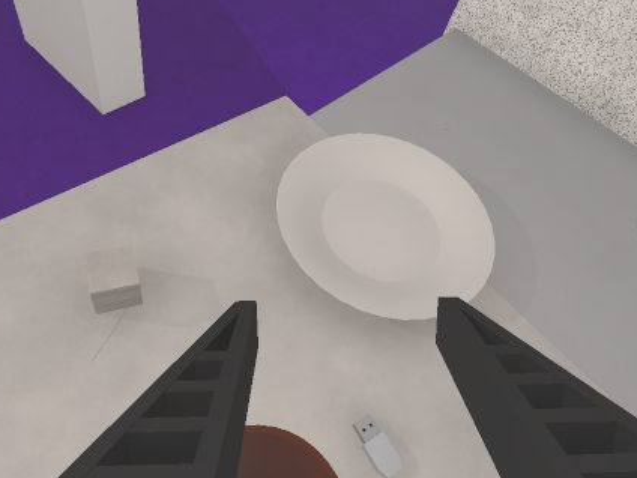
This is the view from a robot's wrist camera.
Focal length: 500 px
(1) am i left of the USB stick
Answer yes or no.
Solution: yes
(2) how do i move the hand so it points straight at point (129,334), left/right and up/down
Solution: Jog 4.6 in left and 3.5 in down.
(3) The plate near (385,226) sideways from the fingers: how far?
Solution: Should be 2.0 in right.
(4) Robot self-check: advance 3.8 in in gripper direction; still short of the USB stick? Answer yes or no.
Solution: yes
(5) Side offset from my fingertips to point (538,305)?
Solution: Approximately 6.6 in right.
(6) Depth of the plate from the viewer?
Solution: It's roughly 15.3 in from the lens.
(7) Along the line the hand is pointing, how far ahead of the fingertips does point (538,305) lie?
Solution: 9.1 in in the pointing direction.
